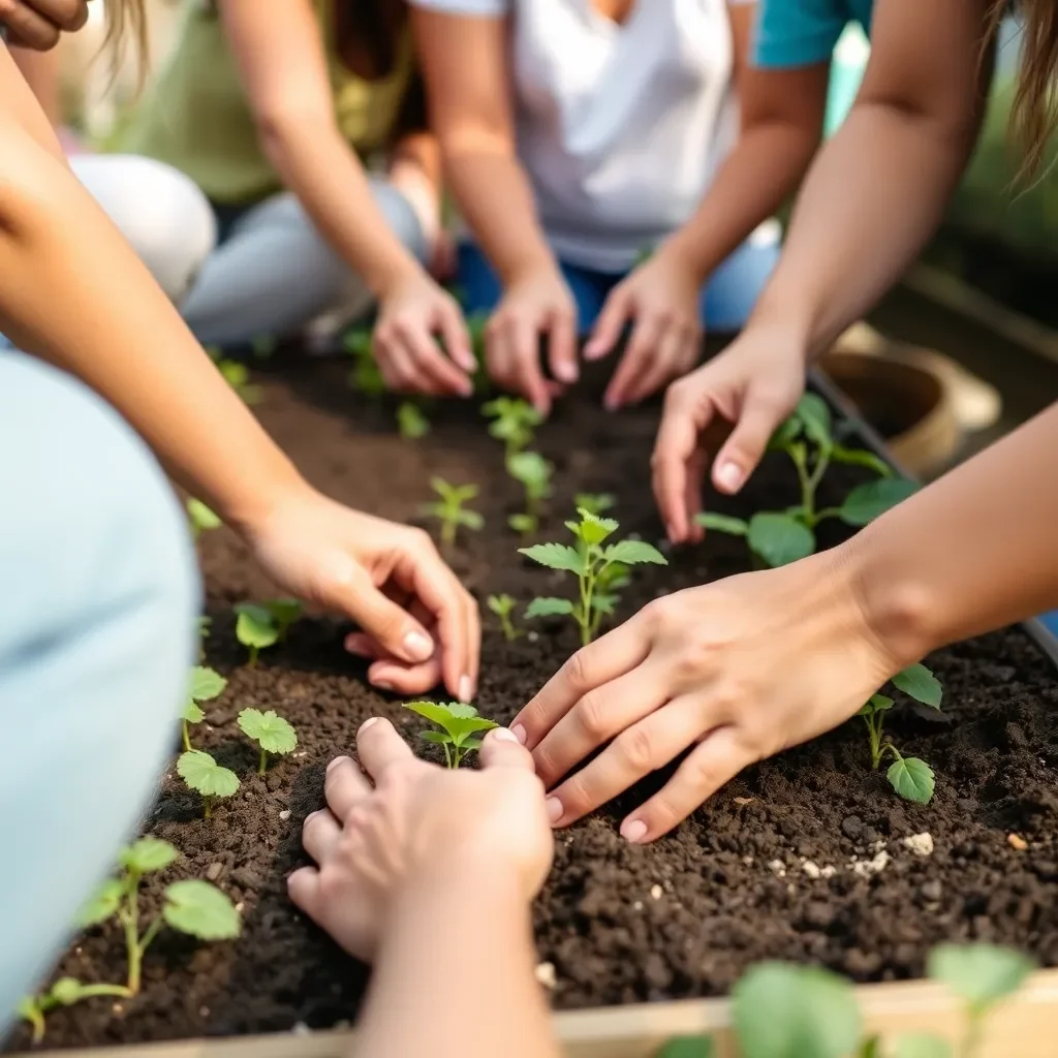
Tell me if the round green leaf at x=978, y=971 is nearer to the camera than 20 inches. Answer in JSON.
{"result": false}
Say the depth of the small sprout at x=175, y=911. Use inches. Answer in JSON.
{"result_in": 28.8}
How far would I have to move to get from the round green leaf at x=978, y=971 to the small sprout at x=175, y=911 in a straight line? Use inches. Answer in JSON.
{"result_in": 13.1}
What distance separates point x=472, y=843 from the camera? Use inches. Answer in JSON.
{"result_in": 28.2}
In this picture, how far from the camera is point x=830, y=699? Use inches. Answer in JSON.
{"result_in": 31.3}
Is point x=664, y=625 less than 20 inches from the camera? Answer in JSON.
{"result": false}
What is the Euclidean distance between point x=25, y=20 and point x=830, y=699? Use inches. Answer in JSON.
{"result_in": 23.2}
